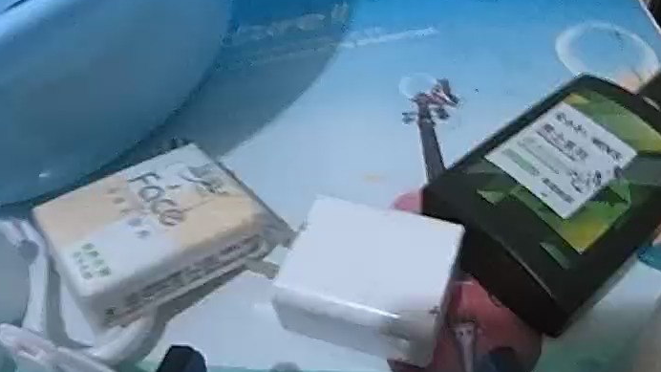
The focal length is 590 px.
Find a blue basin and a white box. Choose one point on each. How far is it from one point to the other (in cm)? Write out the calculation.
Blue basin: at (49, 13), depth ≈ 13.2 cm
White box: at (361, 281), depth ≈ 15.7 cm
Offset in the image plane ≈ 10.7 cm
Depth offset = 15.7 − 13.2 = 2.5 cm
Distance = √(offset in the image plane² + depth offset²) = √(10.7² + 2.5²) = 11.0 cm
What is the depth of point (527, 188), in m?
0.17
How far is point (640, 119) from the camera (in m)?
0.18
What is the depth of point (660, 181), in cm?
16.8
